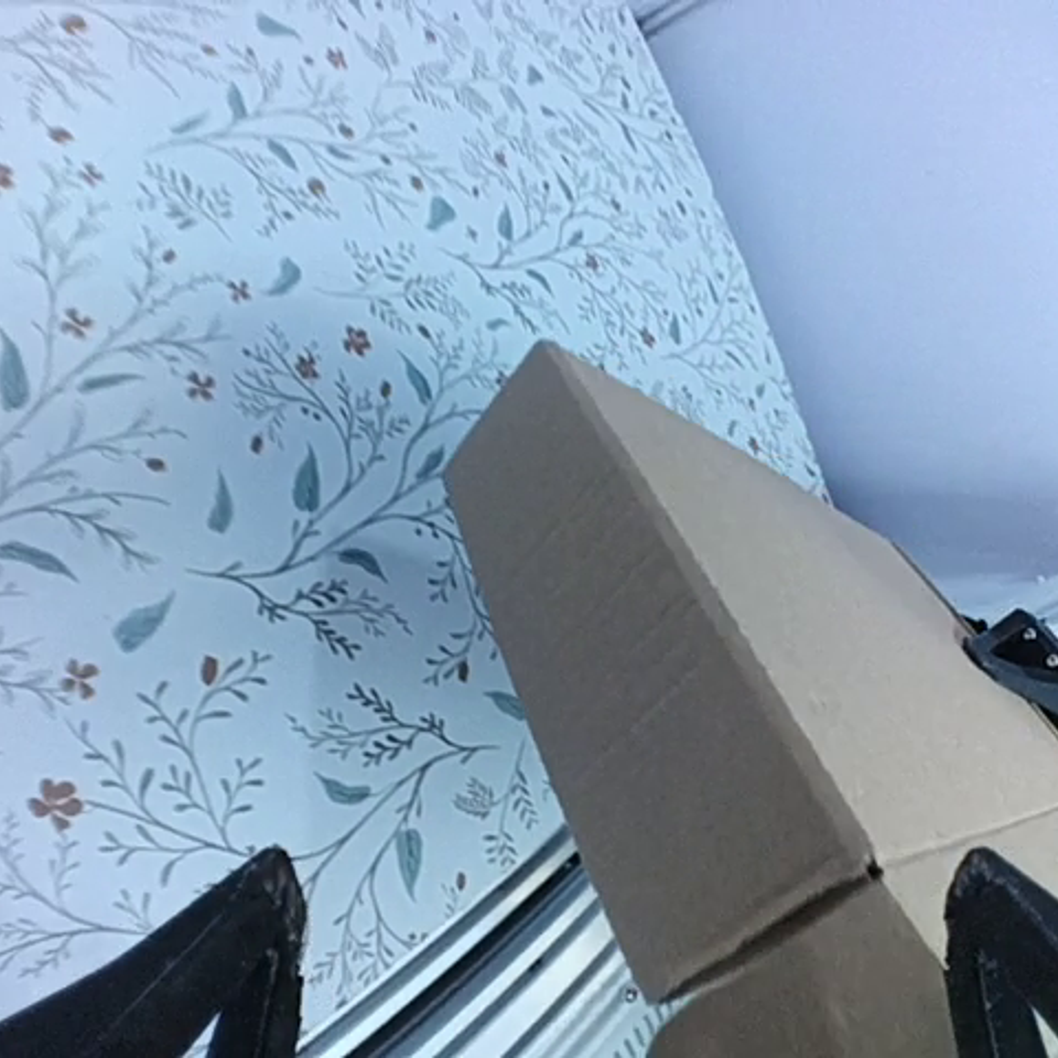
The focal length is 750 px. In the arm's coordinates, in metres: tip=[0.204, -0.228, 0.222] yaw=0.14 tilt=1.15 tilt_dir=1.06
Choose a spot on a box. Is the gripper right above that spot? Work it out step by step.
Box: pixel (779, 750)
Spot straight below the gripper: (123, 799)
Error right in the picture ≈ 0.046 m
Error up in the picture ≈ 0.025 m
Picture right, in the arm's axes = (cos(yaw), sin(yaw)) = (cos(0.14), sin(0.14)) = (0.990, 0.140)
Picture up, in the arm's axes = (-sin(yaw), cos(yaw)) = (-0.140, 0.990)
Move = error right × picture right + error up × picture up = 0.046 × (0.990, 0.140) + 0.025 × (-0.140, 0.990) = (0.042, 0.031) m
Target = tip + move = (0.204, -0.228) + (0.042, 0.031) = (0.246, -0.197) m
Length of the move = √(0.042² + 0.031²) = 0.052 m
Lined up (within 0.02 m)? 0.052 ≥ 0.02, so no
